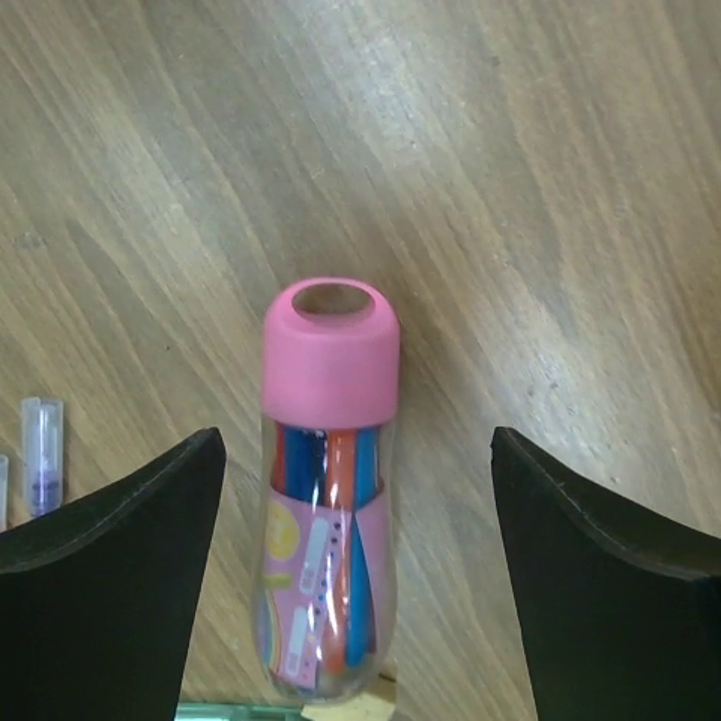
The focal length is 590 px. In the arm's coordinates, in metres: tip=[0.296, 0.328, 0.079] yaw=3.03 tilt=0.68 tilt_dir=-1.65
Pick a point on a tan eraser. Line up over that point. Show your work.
Tan eraser: pixel (383, 694)
Where the gripper would land: (360, 418)
Error right in the picture ≈ 0.004 m
Error up in the picture ≈ -0.129 m
Picture right, in the arm's axes = (cos(yaw), sin(yaw)) = (cos(3.03), sin(3.03)) = (-0.994, 0.111)
Picture up, in the arm's axes = (-sin(yaw), cos(yaw)) = (-0.111, -0.994)
Move = error right · picture right + error up · picture up = 0.004 · (-0.994, 0.111) + (-0.129) · (-0.111, -0.994) = (0.010, 0.129) m
New position = tip + move = (0.296, 0.328) + (0.010, 0.129) = (0.306, 0.457) m
Distance to move = √(0.010² + 0.129²) = 0.129 m
Lined up already (within 0.02 m)? 0.129 ≥ 0.02, so no
